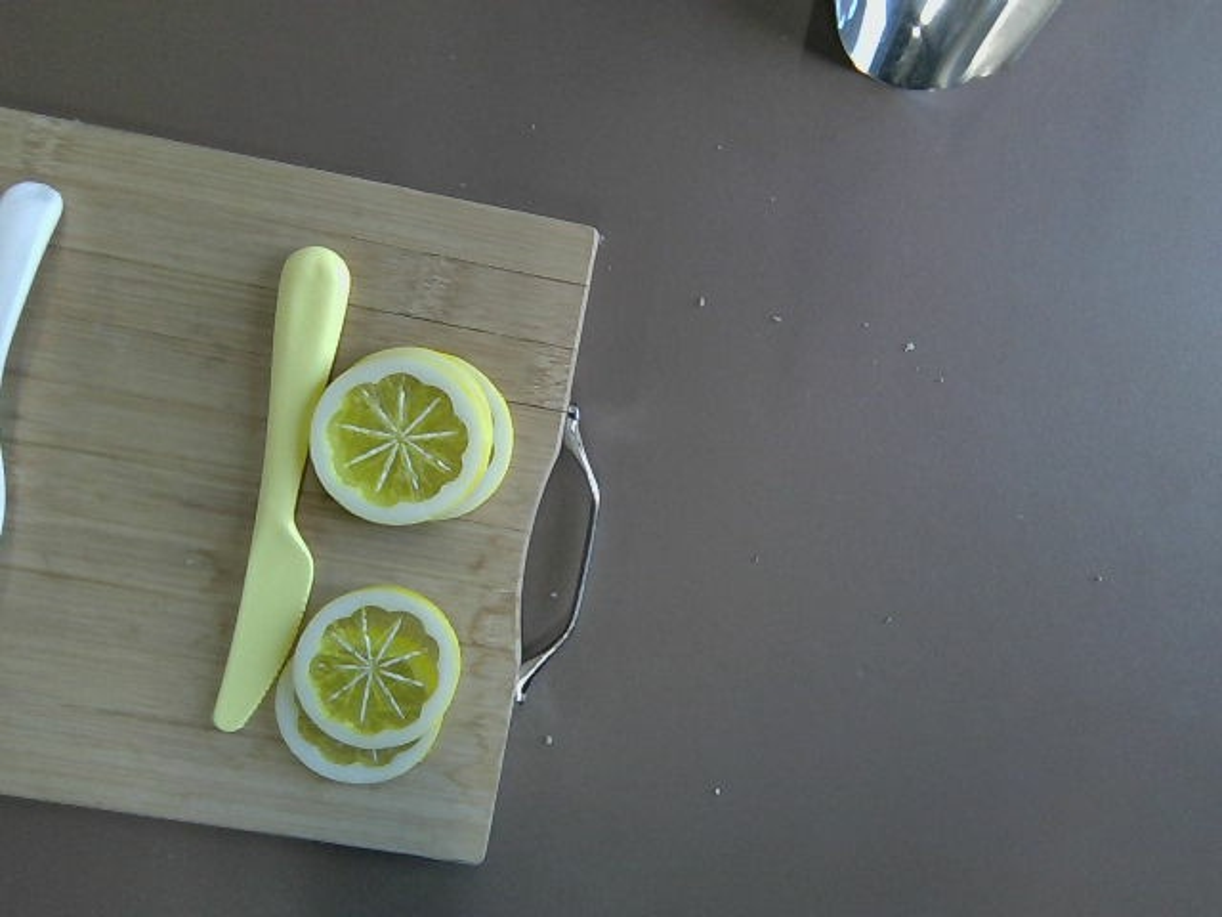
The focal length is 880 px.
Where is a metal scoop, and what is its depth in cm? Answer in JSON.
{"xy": [936, 37], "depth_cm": 30.2}
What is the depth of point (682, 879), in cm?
35.6
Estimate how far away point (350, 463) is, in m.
0.297
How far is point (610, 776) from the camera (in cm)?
34.8
